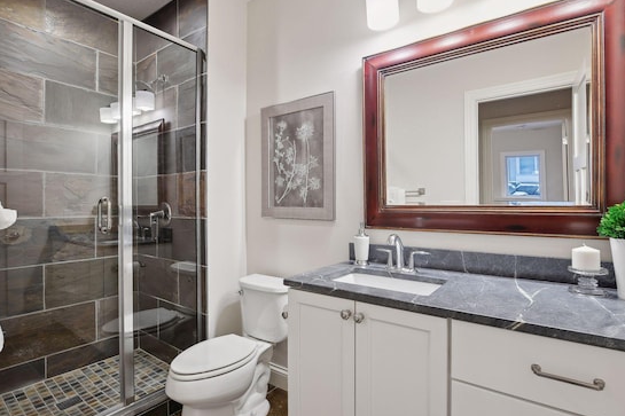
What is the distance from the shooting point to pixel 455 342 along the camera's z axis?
0.92m

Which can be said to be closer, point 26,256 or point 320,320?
point 320,320

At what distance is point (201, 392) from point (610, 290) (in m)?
1.62

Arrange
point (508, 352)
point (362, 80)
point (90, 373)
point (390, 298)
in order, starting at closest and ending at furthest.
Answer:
1. point (508, 352)
2. point (390, 298)
3. point (362, 80)
4. point (90, 373)

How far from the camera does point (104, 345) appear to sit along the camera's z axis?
6.64 feet

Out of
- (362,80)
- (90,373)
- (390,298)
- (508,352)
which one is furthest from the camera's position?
(90,373)

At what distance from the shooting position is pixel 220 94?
214 centimetres

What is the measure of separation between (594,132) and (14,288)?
2.86 meters

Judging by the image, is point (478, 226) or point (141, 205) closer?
point (478, 226)

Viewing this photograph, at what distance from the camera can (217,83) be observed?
2117 mm

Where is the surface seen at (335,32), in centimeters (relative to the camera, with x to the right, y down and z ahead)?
(13, -97, 184)

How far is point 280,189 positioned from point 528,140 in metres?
1.31

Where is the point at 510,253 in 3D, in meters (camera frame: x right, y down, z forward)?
(0.81, 0.19, 1.32)

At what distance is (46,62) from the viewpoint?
192 cm

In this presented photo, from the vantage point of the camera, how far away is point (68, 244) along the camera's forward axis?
2003 mm

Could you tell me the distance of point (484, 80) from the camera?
1403 millimetres

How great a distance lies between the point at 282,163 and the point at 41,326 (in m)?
1.72

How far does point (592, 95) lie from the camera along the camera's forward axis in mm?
1163

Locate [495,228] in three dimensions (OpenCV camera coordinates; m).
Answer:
(0.77, 0.09, 1.35)

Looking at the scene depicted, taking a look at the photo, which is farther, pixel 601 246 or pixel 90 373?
pixel 90 373

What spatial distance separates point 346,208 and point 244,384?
100 cm

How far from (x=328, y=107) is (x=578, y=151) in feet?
3.79

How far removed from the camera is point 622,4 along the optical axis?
1.11 m
